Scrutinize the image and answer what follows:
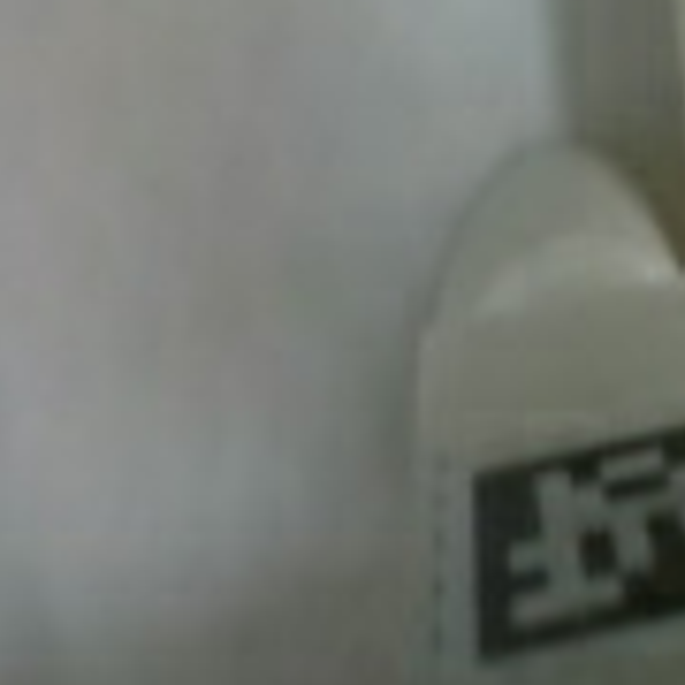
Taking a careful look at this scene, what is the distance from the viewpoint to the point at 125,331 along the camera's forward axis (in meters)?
0.154

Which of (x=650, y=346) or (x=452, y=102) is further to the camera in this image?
(x=452, y=102)

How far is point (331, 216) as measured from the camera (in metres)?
0.150

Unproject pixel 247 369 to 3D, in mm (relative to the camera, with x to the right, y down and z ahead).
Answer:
(-12, 2, 154)

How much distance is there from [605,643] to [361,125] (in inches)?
3.03

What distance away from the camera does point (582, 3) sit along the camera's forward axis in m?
0.143

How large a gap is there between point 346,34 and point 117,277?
33mm

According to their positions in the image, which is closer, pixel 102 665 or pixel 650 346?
pixel 650 346

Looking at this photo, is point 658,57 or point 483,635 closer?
point 483,635

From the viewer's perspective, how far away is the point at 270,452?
0.155m

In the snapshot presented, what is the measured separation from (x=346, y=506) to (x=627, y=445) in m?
0.066

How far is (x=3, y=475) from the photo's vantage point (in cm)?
15.8

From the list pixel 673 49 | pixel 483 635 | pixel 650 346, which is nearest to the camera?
pixel 483 635

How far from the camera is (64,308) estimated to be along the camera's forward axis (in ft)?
0.506

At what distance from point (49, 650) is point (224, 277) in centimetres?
3.6

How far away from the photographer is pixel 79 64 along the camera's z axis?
149 mm

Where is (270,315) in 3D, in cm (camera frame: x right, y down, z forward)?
(-0.9, -0.2, 15.3)

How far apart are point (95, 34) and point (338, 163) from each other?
2.9 cm

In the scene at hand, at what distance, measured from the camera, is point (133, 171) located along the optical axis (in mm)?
151

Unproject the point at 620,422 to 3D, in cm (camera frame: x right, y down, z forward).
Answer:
(2.3, 0.4, 9.7)

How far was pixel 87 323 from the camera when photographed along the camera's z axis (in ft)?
0.506

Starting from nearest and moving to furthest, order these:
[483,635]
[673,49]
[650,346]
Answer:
1. [483,635]
2. [650,346]
3. [673,49]

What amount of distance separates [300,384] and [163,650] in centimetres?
2.7
